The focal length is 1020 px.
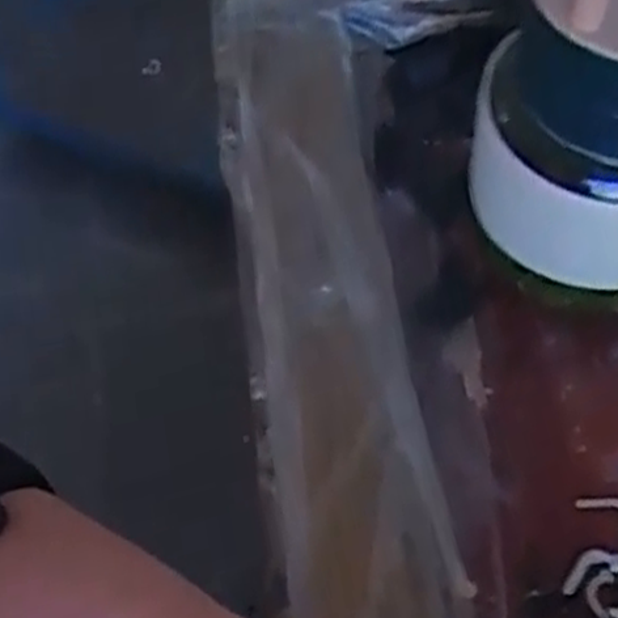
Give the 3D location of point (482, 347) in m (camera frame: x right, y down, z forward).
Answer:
(0.056, 0.012, 0.329)

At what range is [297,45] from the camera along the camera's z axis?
364mm

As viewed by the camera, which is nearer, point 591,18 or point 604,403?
point 591,18

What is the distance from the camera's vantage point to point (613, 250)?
11.33 inches

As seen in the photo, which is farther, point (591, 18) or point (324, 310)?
point (324, 310)

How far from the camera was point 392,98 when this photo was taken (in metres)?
0.36

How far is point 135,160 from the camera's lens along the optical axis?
127.3 cm

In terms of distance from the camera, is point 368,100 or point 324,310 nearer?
point 324,310

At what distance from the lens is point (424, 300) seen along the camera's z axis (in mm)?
331

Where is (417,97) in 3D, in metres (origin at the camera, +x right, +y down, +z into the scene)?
(0.039, -0.076, 0.365)

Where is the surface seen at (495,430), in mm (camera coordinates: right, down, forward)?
(57, 37, 314)

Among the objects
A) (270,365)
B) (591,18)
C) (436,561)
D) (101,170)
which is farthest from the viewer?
(101,170)

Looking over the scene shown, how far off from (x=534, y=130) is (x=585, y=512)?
4.42 inches

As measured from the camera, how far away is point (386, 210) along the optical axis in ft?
1.14

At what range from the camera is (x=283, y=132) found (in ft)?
1.14

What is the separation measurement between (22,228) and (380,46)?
3.580 feet

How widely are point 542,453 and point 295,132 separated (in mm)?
134

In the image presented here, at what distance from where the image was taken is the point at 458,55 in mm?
368

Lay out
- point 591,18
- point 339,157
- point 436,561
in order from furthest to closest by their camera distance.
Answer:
point 339,157 > point 436,561 > point 591,18

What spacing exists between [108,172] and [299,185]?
100.3cm

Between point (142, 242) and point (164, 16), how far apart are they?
30.7 centimetres

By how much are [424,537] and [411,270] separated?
9.2 centimetres

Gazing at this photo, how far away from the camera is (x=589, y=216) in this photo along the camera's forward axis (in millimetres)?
279
